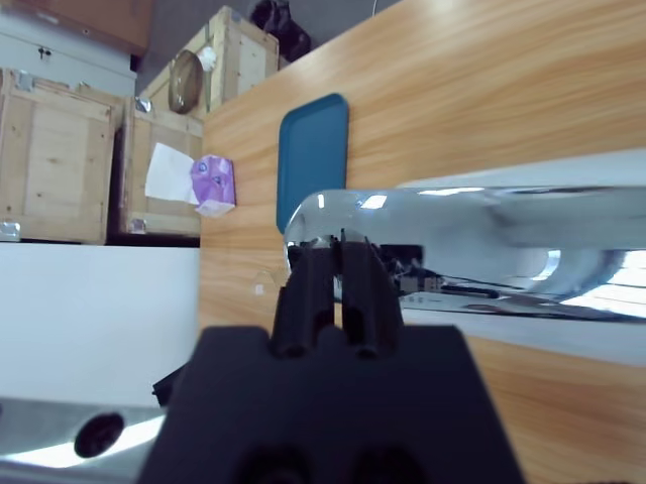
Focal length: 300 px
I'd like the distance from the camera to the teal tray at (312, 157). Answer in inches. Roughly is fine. About 21 inches
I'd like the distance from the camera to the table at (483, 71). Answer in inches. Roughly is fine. About 14 inches
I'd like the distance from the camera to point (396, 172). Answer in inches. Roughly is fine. About 17 inches
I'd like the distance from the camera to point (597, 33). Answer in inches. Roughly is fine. About 11 inches
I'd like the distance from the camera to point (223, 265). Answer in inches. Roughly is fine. About 29 inches
